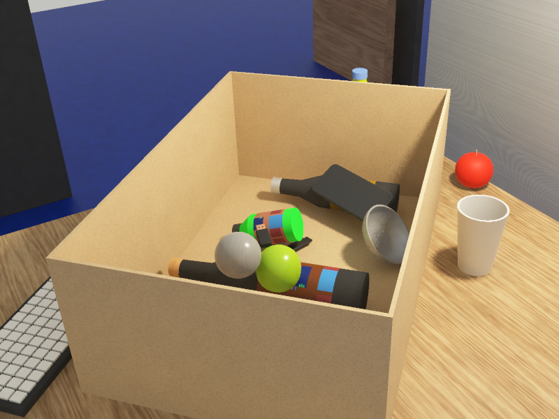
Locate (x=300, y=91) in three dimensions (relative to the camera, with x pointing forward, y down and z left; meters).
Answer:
(1.250, -0.214, -0.037)

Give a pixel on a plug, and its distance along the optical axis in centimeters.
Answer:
(300, 244), 116.3 centimeters

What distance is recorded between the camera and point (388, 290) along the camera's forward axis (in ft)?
3.495

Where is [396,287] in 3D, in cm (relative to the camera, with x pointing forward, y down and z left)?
(72.9, 8.2, -12.3)

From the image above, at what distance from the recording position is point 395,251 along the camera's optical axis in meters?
1.142

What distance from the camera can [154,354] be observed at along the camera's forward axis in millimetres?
828

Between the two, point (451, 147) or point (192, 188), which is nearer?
point (192, 188)

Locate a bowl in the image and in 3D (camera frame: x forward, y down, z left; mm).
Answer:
(385, 234), at (1153, 41, -177)

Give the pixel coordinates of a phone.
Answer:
[350,191]

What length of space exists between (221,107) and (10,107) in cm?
154.4

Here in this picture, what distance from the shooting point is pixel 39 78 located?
2.515m

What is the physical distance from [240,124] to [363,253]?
36.2cm

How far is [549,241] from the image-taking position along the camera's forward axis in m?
1.164

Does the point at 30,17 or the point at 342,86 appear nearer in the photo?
the point at 342,86

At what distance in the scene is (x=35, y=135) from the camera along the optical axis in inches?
102.57

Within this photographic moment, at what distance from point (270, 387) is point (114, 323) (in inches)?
7.85

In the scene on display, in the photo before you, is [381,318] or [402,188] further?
[402,188]

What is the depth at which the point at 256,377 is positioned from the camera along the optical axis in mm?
795

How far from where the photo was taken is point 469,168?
1282mm

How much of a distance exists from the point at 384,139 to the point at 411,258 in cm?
46.2
